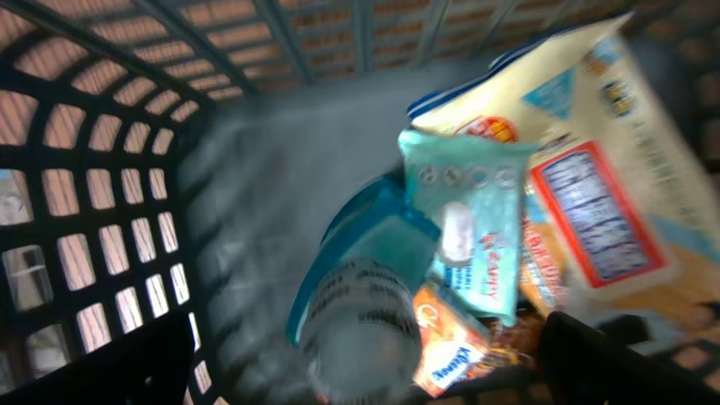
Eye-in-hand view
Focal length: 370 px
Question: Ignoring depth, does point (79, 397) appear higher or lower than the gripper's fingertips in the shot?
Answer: Lower.

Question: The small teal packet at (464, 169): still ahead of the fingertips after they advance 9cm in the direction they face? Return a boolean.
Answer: True

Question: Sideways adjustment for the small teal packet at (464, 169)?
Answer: Right: 64mm.

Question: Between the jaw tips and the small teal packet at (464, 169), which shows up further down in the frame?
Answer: The jaw tips.

